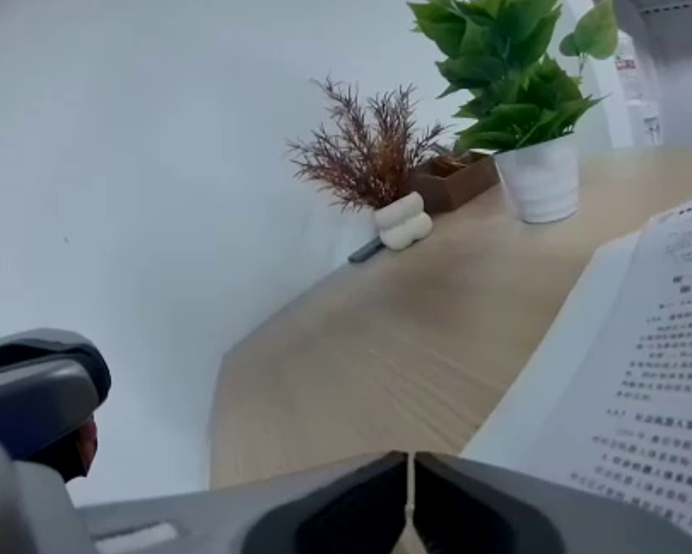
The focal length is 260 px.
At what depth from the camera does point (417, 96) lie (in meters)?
0.651

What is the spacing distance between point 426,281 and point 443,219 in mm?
255

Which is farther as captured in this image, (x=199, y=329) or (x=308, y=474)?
(x=199, y=329)

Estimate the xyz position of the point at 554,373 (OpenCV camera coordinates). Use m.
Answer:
(0.115, 0.051, 0.106)

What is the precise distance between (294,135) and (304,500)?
2.085 ft

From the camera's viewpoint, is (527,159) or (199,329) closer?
(527,159)

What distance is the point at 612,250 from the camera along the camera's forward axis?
154mm

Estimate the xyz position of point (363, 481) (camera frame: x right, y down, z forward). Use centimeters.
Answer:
(0.2, 6.8, 7.0)

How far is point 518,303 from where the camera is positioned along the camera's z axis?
0.568 ft

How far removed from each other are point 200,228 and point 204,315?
17.4 cm

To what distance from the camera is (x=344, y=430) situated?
0.545 ft

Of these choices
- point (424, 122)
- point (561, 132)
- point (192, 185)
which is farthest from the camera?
point (424, 122)

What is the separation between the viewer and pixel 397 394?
16.7cm

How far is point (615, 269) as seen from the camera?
135mm

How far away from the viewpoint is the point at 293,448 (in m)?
0.178

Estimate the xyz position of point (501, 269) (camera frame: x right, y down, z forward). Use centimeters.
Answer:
(15.5, -1.3, 23.1)

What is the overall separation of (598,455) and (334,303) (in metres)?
0.375

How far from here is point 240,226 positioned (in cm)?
54.1

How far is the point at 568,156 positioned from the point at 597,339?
0.231m

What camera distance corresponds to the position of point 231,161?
1.720 ft

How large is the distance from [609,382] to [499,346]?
0.075 metres

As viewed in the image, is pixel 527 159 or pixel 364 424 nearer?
pixel 364 424

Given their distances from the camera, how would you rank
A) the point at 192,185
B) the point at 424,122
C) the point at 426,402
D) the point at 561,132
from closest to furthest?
1. the point at 426,402
2. the point at 561,132
3. the point at 192,185
4. the point at 424,122
